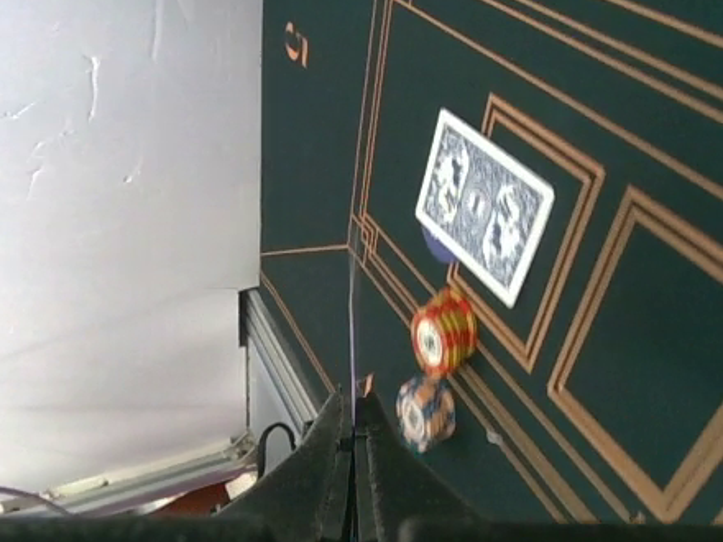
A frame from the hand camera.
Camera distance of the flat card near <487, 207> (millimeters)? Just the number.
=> 317
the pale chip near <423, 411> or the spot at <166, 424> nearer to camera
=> pale chip near <423, 411>
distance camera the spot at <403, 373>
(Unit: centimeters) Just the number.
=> 43.9
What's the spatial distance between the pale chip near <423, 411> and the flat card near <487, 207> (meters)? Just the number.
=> 0.132
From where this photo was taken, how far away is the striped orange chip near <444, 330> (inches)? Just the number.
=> 13.7
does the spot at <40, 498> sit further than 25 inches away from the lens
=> yes
